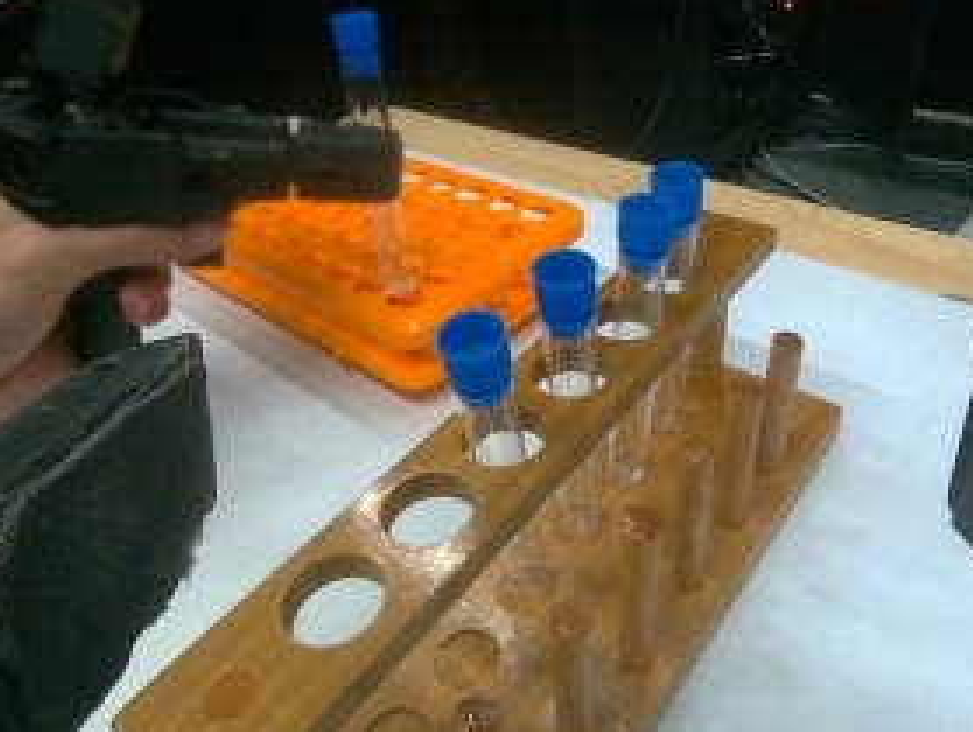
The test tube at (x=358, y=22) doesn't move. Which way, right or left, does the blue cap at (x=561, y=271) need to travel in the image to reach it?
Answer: left
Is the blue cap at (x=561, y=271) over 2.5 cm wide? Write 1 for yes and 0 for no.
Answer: 0
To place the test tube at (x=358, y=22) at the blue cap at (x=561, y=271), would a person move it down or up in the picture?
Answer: down
